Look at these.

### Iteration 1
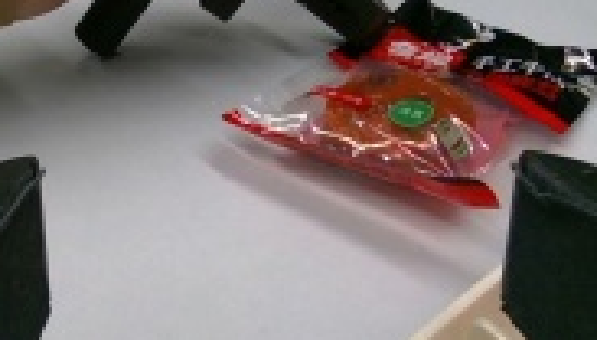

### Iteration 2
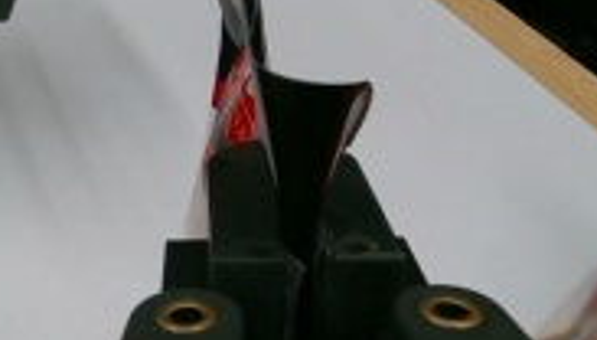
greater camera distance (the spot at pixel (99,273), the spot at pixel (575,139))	the spot at pixel (575,139)
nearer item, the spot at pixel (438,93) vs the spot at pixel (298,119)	the spot at pixel (298,119)
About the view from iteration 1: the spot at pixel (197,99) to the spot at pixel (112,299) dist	5 inches
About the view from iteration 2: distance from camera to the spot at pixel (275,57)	20 inches
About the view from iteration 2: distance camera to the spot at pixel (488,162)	18 inches
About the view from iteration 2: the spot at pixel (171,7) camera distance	22 inches
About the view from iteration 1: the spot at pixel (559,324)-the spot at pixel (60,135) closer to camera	the spot at pixel (559,324)
